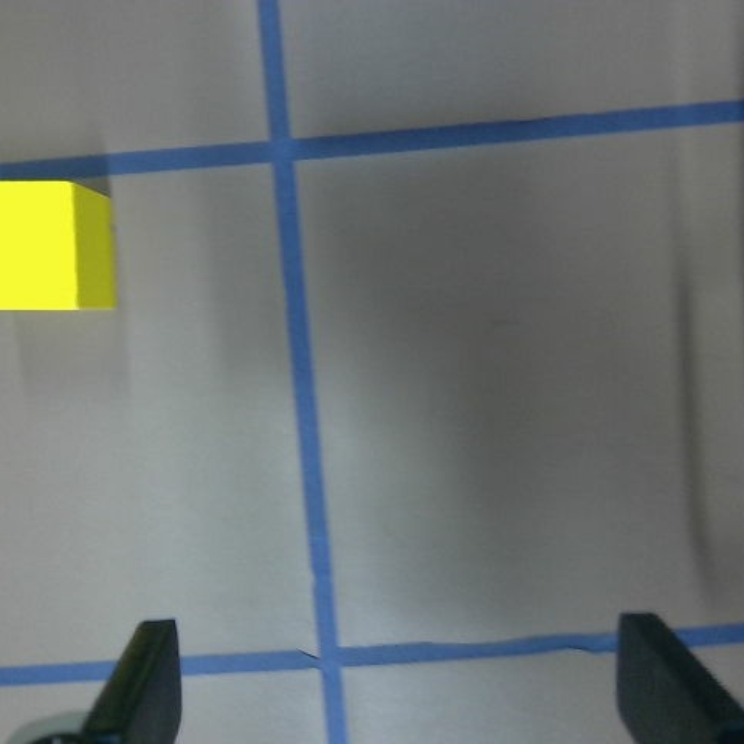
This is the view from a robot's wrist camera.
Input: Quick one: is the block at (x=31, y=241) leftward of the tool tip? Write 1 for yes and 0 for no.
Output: 1
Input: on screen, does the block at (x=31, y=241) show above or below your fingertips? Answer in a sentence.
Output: The block at (x=31, y=241) appears above the fingertips in the photo.
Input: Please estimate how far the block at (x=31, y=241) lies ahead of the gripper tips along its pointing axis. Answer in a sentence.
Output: In the pointing direction, the distance still to close between the jaws and the block at (x=31, y=241) is 13.8 centimetres.
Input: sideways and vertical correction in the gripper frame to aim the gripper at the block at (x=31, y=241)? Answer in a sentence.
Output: To line the gripper up with the block at (x=31, y=241) in its own frame, it should move 13.6 centimetres to the left and 9.6 centimetres up.
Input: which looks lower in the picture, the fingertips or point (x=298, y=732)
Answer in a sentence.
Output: Point (x=298, y=732) is lower in the picture.
